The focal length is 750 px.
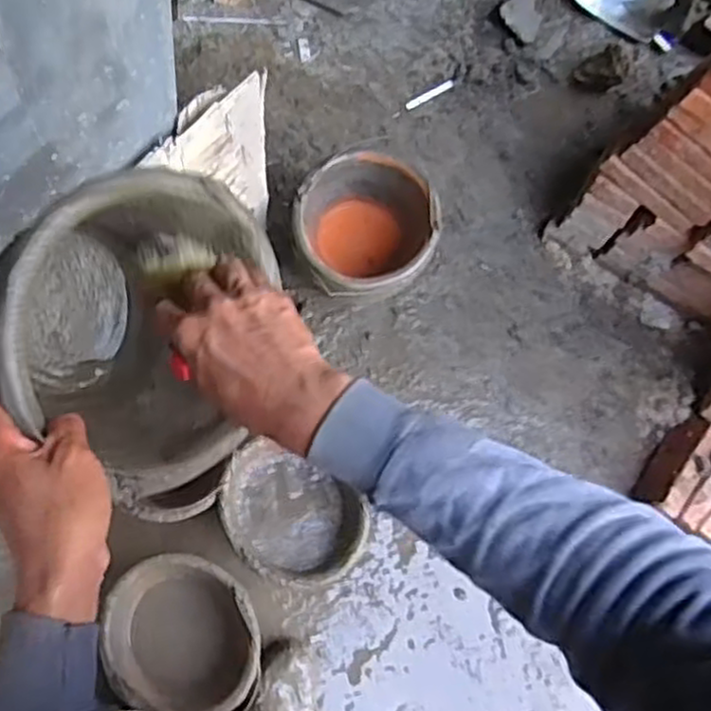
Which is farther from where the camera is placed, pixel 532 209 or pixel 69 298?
pixel 532 209

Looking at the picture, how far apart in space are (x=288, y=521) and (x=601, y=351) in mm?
759

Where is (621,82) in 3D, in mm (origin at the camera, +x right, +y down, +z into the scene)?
(613, -661, 1906)

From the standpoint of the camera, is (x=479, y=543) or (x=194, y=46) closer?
(x=479, y=543)

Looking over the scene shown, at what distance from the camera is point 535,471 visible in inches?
17.46

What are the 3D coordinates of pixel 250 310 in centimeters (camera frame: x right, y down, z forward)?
(-7.2, -3.1, 49.0)

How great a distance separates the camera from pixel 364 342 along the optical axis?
1.598 meters

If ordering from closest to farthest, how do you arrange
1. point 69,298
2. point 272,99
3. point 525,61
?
point 69,298, point 272,99, point 525,61

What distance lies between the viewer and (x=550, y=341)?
168.6 centimetres

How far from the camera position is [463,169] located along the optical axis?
5.803 ft

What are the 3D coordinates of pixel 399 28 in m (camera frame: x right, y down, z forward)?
(0.096, -0.781, 1.774)

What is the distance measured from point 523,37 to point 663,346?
802 millimetres

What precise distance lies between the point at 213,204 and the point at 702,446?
1.257 meters

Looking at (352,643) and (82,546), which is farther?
(352,643)

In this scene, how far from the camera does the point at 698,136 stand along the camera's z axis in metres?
1.406

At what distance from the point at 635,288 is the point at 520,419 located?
0.370 m

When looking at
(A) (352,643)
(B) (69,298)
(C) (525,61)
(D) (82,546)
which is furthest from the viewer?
(C) (525,61)

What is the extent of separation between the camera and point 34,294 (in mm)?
615

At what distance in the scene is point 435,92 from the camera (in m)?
1.806

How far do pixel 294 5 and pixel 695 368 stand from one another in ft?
3.915

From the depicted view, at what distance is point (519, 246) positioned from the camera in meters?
1.702

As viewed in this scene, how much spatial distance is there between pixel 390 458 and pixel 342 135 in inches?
54.20

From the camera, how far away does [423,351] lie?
5.253ft
